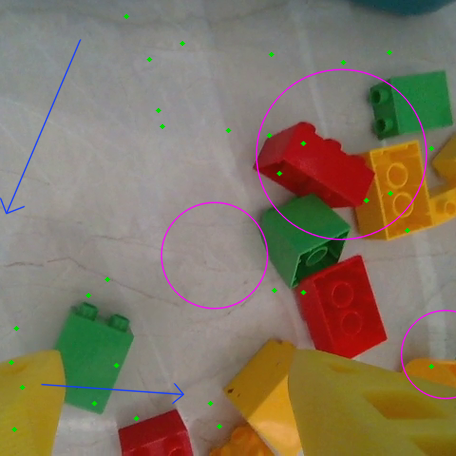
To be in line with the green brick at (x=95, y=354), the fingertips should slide 0.035 metres to the left.
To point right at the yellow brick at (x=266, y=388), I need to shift 0.044 metres to the right and 0.073 metres down.
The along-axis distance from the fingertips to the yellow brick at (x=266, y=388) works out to 0.057 metres.
